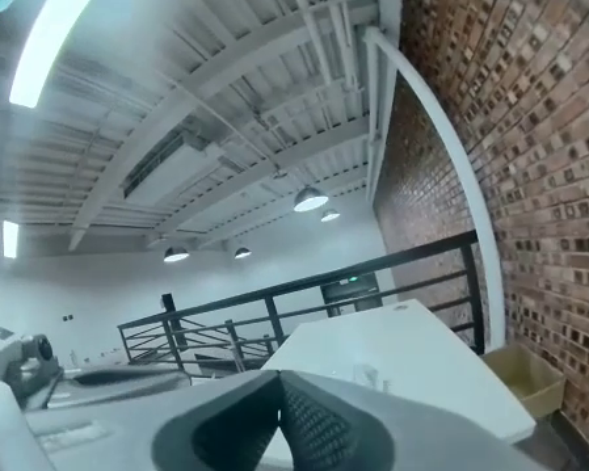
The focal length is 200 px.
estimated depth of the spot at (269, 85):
6 feet.
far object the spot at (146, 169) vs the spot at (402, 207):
The spot at (402, 207).
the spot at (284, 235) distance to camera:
20 feet.
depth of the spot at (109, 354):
8 feet.
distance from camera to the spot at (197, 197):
12 feet.
